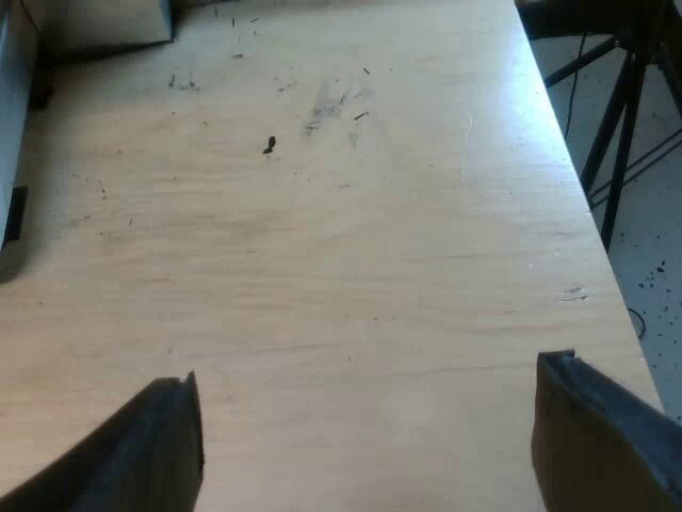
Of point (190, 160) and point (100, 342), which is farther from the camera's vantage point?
point (190, 160)

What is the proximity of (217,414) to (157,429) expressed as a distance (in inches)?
8.09

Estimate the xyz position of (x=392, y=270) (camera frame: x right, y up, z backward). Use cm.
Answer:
(2.1, -0.1, -32.5)

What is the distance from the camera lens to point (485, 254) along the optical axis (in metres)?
0.327

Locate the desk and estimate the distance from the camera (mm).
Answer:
(351, 268), 328 mm

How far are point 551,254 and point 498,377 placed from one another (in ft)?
0.239

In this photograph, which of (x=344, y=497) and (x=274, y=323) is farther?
(x=274, y=323)

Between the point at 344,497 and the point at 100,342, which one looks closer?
the point at 344,497

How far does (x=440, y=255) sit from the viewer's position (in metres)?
0.328

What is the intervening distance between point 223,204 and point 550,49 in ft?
4.511

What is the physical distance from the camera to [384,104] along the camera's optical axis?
15.23 inches

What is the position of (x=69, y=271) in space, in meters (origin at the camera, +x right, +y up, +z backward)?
(-0.144, -0.002, -0.336)

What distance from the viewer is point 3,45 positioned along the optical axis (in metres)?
0.361

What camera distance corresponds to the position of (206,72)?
0.410 metres

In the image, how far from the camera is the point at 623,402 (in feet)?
0.296

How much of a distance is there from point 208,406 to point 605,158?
3.368 feet

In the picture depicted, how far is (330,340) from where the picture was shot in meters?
0.307

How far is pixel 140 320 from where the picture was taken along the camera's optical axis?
12.55 inches
